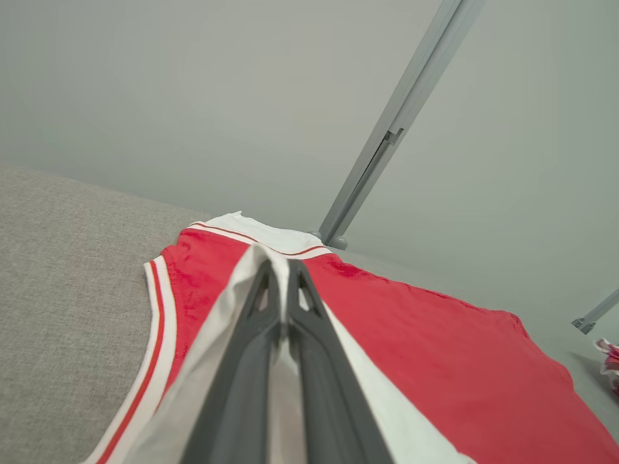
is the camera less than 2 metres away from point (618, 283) Yes
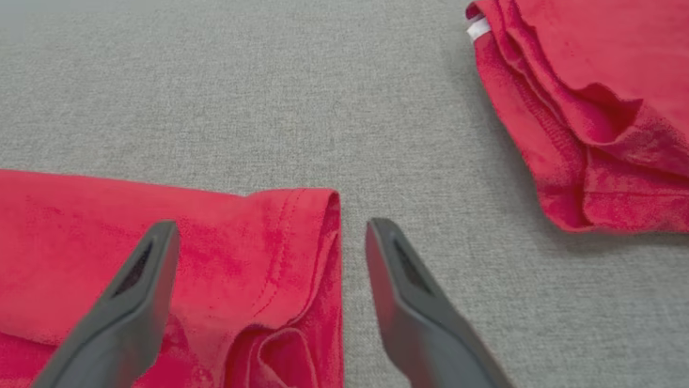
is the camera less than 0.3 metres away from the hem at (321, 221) Yes
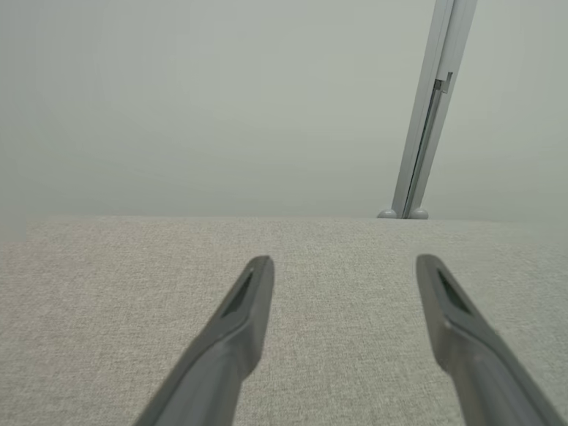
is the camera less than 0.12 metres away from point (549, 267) No
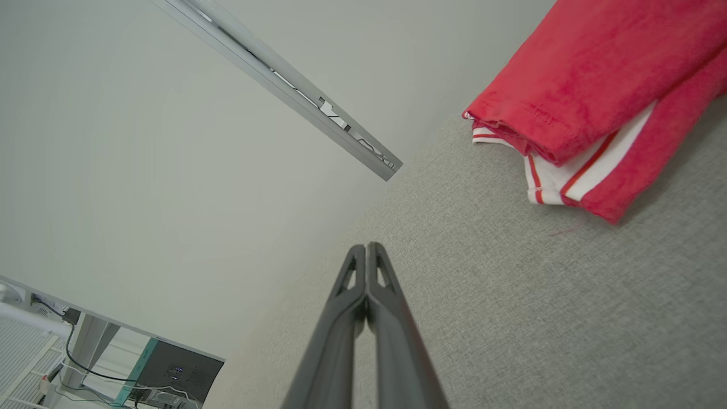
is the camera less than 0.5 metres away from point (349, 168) No
